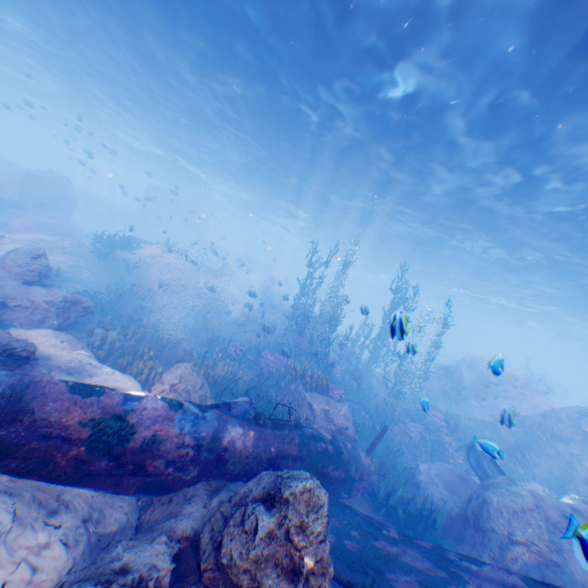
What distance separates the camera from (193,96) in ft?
57.9

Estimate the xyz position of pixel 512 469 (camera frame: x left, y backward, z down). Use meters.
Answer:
(-10.14, -13.66, 8.13)

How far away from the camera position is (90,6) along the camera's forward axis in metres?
13.6

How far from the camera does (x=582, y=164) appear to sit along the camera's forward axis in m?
10.9

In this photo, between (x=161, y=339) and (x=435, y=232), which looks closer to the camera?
(x=161, y=339)

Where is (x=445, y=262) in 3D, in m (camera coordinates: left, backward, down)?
(-14.98, -29.14, -3.14)

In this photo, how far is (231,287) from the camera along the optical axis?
109 feet

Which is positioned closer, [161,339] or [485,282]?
[161,339]

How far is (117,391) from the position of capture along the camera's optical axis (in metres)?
3.95

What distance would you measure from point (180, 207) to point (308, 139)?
110 ft

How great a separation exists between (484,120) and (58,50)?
25472mm

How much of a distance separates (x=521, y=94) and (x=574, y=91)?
4.22ft

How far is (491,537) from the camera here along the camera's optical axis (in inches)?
261

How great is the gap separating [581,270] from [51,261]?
1214 inches

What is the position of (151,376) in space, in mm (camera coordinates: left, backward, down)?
(4028, -8289, 2318)

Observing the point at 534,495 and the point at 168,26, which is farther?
the point at 168,26

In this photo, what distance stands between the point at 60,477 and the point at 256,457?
2859 mm

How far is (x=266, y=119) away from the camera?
55.3 ft

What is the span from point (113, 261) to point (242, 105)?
38.4 feet

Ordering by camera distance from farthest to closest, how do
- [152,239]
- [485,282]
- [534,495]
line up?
[152,239] → [485,282] → [534,495]

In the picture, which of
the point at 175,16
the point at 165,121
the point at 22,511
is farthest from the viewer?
the point at 165,121

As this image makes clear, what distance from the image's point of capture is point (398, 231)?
25922 millimetres

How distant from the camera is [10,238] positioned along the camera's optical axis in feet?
47.6
